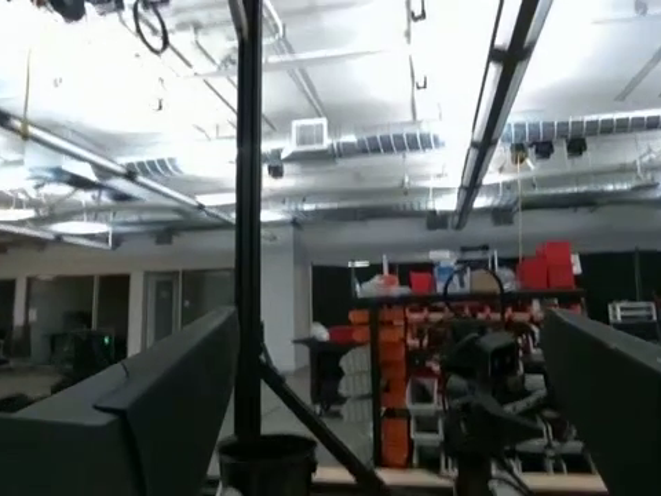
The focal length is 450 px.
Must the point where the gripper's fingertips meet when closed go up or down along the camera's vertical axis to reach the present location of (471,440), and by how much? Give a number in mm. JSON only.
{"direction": "down", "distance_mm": 199}

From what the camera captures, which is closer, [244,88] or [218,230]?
[244,88]

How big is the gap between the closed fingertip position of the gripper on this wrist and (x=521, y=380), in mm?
524

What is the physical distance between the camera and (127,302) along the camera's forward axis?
4.751 meters

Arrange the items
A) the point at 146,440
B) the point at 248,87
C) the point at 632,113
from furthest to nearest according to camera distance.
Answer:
1. the point at 632,113
2. the point at 248,87
3. the point at 146,440

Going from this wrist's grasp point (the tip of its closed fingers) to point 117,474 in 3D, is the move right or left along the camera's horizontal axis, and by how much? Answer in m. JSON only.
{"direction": "left", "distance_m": 0.044}

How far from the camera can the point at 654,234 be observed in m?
4.232

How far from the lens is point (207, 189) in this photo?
4.828m

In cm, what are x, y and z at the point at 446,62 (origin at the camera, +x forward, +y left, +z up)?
(300.5, -79.5, 126.3)

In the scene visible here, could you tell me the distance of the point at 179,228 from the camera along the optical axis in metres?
4.952

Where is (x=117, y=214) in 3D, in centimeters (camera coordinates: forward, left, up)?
(489.7, 228.3, 36.3)

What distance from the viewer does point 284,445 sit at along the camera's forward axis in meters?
0.721

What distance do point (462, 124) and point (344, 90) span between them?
3.586ft

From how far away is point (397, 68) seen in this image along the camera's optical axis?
3076 mm

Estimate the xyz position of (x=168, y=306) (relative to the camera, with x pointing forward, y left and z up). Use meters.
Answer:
(4.732, 1.683, -0.611)

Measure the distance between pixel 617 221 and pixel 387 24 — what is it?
10.489ft

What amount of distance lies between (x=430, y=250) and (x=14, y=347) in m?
4.350

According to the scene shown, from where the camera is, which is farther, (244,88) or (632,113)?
(632,113)

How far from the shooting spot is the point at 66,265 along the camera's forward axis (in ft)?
15.995

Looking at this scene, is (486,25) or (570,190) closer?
(486,25)

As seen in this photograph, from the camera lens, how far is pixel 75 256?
16.102 ft

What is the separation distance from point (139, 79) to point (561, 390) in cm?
353.2

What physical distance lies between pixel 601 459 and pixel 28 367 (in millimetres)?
5495

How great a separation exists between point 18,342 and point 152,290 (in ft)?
4.515

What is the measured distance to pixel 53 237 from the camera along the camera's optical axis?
16.029 feet

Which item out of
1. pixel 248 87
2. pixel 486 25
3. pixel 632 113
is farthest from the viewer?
pixel 632 113

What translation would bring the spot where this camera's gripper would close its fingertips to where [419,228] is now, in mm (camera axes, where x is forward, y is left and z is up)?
(4683, -947, 235)
